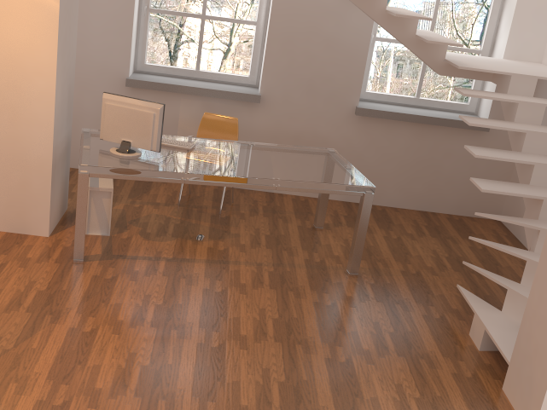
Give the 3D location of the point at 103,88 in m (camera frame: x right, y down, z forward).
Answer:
(-1.69, -1.16, 7.45)

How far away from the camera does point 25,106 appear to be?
5.56m

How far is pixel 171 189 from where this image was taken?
7.49m

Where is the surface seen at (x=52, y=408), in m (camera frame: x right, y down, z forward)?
(-1.13, 1.05, 3.80)

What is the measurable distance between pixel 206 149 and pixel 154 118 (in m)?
0.68

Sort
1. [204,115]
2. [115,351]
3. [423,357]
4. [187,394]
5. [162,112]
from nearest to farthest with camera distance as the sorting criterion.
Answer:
[187,394] → [115,351] → [423,357] → [162,112] → [204,115]

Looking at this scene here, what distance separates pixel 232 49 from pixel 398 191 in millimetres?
2969

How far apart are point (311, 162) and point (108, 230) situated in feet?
5.77

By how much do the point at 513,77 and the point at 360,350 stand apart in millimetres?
2917

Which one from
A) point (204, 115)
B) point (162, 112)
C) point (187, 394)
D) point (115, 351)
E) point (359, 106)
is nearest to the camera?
point (187, 394)

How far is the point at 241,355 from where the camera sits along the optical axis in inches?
182

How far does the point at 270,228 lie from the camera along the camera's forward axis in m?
6.83

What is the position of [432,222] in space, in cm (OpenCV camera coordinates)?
(158, 17, 770)

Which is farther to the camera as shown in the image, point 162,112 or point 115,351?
point 162,112

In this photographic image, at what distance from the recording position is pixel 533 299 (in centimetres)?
445

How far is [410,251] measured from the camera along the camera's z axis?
681cm

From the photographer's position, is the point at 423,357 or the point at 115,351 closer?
the point at 115,351

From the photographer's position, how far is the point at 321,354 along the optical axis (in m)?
4.78

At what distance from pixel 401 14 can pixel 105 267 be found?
316 centimetres

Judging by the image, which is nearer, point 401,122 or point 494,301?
point 494,301

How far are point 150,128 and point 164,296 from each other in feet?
4.28

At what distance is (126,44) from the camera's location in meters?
7.33

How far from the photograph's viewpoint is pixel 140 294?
17.0 ft
